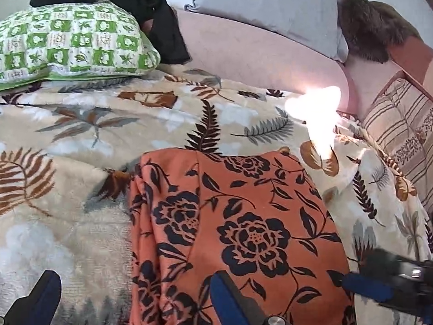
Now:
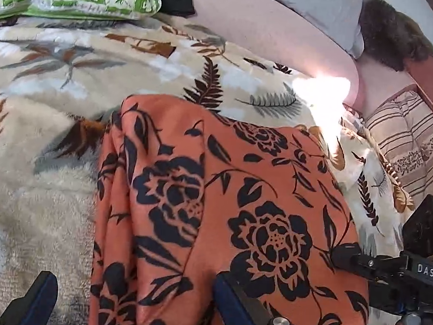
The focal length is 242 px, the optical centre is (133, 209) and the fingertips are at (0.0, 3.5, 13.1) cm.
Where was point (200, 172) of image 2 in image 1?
[196, 200]
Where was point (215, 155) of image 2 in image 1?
[207, 187]
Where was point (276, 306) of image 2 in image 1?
[259, 281]
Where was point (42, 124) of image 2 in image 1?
[83, 177]
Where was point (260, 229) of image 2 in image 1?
[241, 231]
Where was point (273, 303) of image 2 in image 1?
[256, 279]
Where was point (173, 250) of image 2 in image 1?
[180, 248]
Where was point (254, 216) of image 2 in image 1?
[236, 223]
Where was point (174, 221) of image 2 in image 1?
[180, 231]
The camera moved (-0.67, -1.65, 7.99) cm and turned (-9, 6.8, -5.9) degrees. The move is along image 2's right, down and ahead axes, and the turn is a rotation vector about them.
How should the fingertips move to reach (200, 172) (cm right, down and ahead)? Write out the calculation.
Match in image 1: (196, 200)
Lens distortion: small
Without the rotation = (196, 200) rotated by (9, -6.8, 5.9) degrees = (169, 167)
Disparity in x = 169 − 200 = -31 px
Pixels from centre = 169 − 133 = 36 px
Depth = (focal length × move right − pixels from centre × move ahead) ÷ disparity = (242 × (-0.67) − 36 × 7.99) ÷ (-31) = (-162.14 − 287.64) ÷ (-31) = -449.78 ÷ (-31) = 14.5 cm
Right of the camera = (x − centre x) × depth ÷ focal length = (200 − 133) × 14.5 ÷ 242 = 4.0 cm
Down from the camera = (y − centre y) × depth ÷ focal length = (172 − 209) × 14.5 ÷ 242 = -2.2 cm
From the fingertips = (right, down, depth) − fingertips = (4.0, -2.2, 14.5) − (0.0, 3.5, 13.1) = (4.0, -5.7, 1.4) cm
Would the fingertips close on that exact spot? no
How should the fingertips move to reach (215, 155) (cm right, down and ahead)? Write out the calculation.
Match in image 1: (207, 187)
Lens distortion: small
Without the rotation = (207, 187) rotated by (9, -6.8, 5.9) degrees = (182, 155)
Disparity in x = 182 − 215 = -33 px
Pixels from centre = 182 − 133 = 49 px
Depth = (focal length × move right − pixels from centre × move ahead) ÷ disparity = (242 × (-0.67) − 49 × 7.99) ÷ (-33) = (-162.14 − 391.51) ÷ (-33) = -553.65 ÷ (-33) = 16.8 cm
Right of the camera ≈ 6.0 cm
Down from the camera ≈ -4.0 cm
From the fingertips = (right, down, depth) − fingertips = (6.0, -4.0, 16.8) − (0.0, 3.5, 13.1) = (6.0, -7.5, 3.7) cm
Would the fingertips close on that exact spot? no
